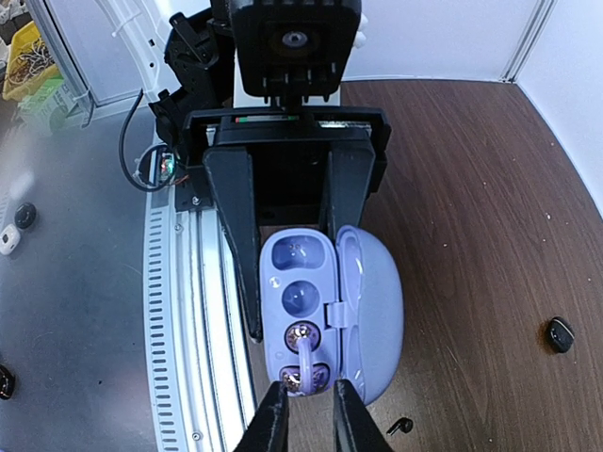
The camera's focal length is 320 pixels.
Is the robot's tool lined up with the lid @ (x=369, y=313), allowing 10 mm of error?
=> no
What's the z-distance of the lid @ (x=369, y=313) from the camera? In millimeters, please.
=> roughly 91 mm
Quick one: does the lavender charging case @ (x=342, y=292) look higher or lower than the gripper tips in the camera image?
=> higher
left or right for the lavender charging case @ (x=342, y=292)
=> right
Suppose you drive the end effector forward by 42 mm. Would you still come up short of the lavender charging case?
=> no
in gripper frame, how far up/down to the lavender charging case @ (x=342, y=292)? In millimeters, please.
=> up by 22 mm
